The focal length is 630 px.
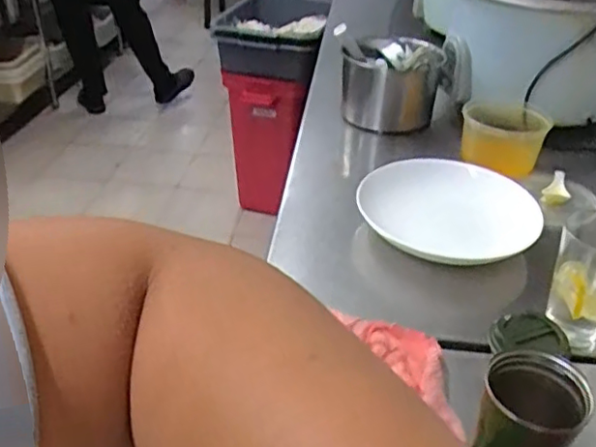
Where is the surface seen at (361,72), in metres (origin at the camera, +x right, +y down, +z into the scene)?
(0.118, -0.283, 1.175)

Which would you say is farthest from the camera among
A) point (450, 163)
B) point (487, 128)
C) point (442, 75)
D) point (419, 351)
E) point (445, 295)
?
point (442, 75)

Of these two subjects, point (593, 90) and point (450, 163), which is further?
point (593, 90)

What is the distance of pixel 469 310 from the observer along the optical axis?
2.759 ft

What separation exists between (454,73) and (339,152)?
27.0 cm

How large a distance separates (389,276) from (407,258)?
34 mm

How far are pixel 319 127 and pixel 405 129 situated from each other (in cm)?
16.8

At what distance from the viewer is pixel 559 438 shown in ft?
1.673

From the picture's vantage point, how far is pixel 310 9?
7.934 feet

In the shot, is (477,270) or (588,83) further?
(588,83)

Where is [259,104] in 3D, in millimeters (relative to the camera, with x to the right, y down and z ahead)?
(-135, -421, 2218)

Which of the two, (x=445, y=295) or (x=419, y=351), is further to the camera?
(x=445, y=295)

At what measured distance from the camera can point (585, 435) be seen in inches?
27.94

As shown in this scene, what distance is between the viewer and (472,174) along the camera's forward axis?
0.962 meters

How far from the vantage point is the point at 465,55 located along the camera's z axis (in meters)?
1.214

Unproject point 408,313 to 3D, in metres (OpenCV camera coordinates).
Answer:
(0.147, 0.120, 0.837)

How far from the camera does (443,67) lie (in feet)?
3.916

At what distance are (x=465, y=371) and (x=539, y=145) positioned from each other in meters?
0.522

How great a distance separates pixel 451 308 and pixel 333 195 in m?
0.422

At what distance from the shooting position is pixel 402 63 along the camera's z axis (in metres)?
1.103

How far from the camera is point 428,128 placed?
4.101 ft

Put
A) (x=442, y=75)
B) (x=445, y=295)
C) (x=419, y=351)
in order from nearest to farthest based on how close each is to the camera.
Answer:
(x=419, y=351) < (x=445, y=295) < (x=442, y=75)

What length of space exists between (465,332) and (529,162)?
381 mm
